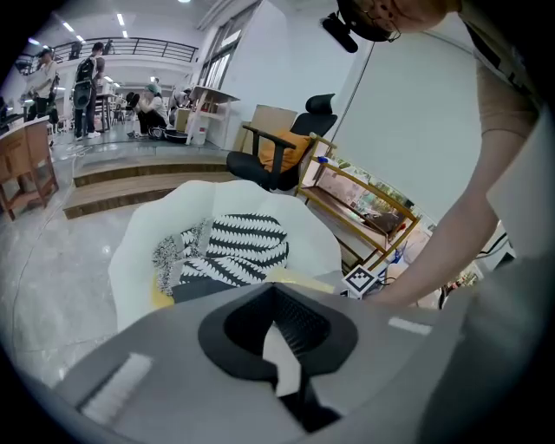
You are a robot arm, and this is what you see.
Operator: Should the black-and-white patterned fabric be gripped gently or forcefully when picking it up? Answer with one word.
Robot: Gently
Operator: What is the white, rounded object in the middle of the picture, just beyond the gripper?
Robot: It is a white basket-like container or seat with patterned fabric in it.
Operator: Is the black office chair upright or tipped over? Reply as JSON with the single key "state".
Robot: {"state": "upright"}
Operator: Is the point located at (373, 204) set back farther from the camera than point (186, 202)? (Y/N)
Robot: Y
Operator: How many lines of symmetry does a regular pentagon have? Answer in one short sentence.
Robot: A regular pentagon has five lines of symmetry.
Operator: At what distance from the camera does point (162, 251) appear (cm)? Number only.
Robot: 37.6
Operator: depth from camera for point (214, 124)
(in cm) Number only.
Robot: 168.9
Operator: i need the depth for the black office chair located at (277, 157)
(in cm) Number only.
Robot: 74.3
